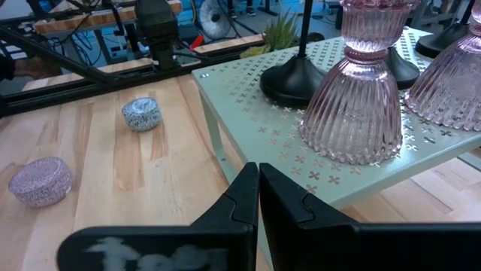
Q1. If I'm looking through this camera, how far away is the stubby blue patterned holder @ (140, 111)?
A1. 415 millimetres

Q2. What gripper opening do I need for the stubby blue patterned holder @ (140, 111)?
A2. 58 millimetres

Q3. Work out how far the stubby round holder @ (40, 184) is from the camera's viewpoint.
A3. 298 millimetres

